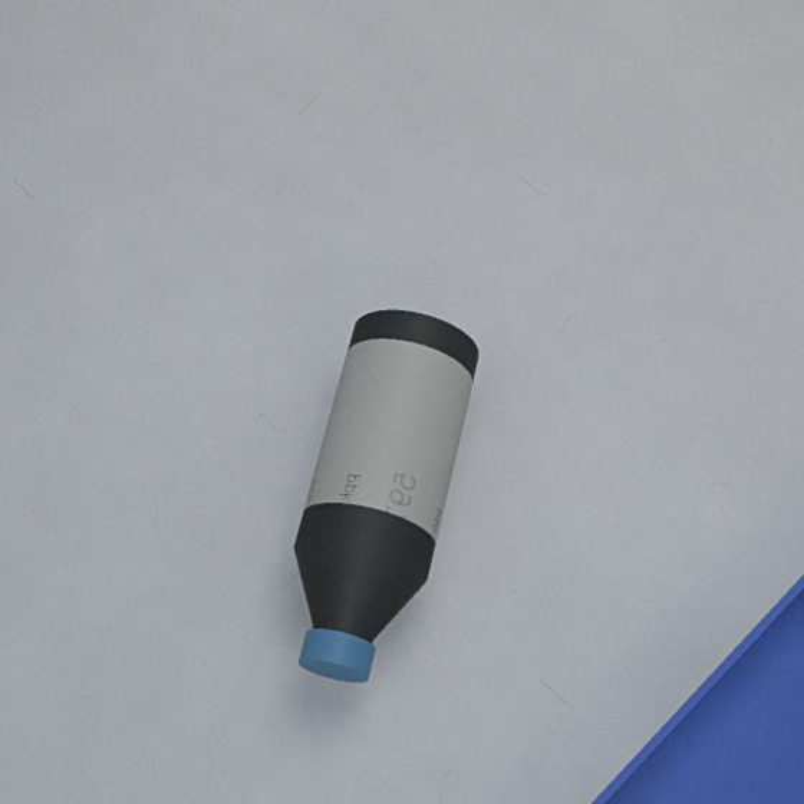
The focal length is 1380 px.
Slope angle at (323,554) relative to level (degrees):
41°
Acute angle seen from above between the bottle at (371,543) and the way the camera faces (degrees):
14°
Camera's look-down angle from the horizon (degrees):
65°
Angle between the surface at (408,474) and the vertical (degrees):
63°
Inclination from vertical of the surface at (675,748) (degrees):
90°
